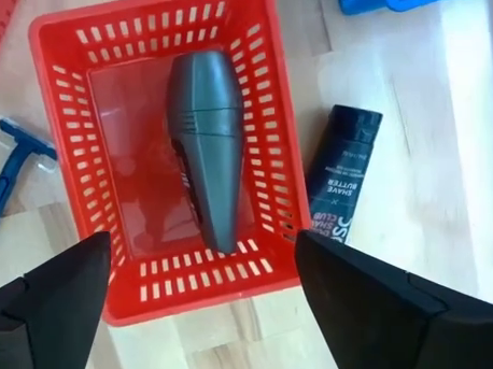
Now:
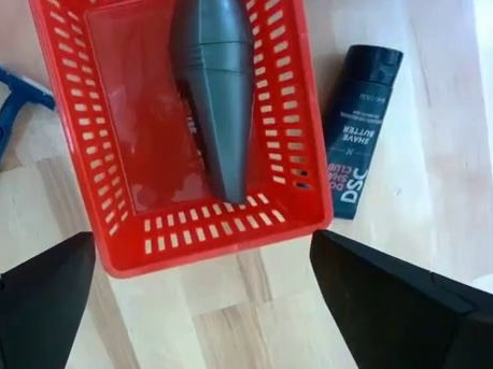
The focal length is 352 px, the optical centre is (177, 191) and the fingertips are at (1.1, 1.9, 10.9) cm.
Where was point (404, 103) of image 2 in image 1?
[386, 157]
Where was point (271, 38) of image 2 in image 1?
[260, 101]
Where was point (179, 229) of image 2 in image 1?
[173, 276]
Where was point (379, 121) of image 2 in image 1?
[361, 175]
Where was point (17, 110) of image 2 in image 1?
[22, 161]
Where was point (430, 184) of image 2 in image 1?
[411, 230]
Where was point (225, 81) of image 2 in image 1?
[216, 144]
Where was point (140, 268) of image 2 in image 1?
[135, 316]
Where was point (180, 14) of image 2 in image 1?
[175, 81]
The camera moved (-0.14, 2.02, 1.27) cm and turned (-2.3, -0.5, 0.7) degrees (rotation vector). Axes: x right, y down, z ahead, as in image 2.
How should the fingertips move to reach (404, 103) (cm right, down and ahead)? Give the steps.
Match in image 1: (386, 157)
Lens distortion: small
Without the rotation = (386, 157) rotated by (2.3, 0.5, -0.7) degrees = (391, 140)
Shift in y = 140 - 103 = 37 px
Pixels from centre = 140 - 191 = -51 px
Depth = (focal length * move down - pixels from centre * move ahead) / shift = (352 * 2.02 - (-51) * 1.27) / 37 = (711.04 - (-64.77)) / 37 = 775.81 / 37 = 21.0 cm
Right of the camera ~ 13.8 cm
Down from the camera ~ -5.4 cm
Offset = (right, down, depth) - fingertips = (13.8, -5.4, 21.0) - (1.1, 1.9, 10.9) = (12.7, -7.3, 10.1) cm
Between the fingers? no
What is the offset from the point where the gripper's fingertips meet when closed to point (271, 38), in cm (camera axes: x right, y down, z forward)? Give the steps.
Match in image 1: (260, 101)
Lens distortion: small
Without the rotation = (260, 101) rotated by (2.3, 0.5, -0.7) degrees = (263, 85)
Shift in y = 85 - 38 = 47 px
Pixels from centre = 85 - 191 = -106 px
Depth = (focal length * move down - pixels from centre * move ahead) / shift = (352 * 2.02 - (-106) * 1.27) / 47 = (711.04 - (-134.62)) / 47 = 845.66 / 47 = 18.0 cm
Right of the camera = (x - centre x) * depth / focal length = (271 - 177) * 18.0 / 352 = 4.8 cm
Down from the camera = (y - centre y) * depth / focal length = (38 - 191) * 18.0 / 352 = -7.8 cm
Offset = (right, down, depth) - fingertips = (4.8, -7.8, 18.0) - (1.1, 1.9, 10.9) = (3.7, -9.7, 7.1) cm
Between the fingers? no
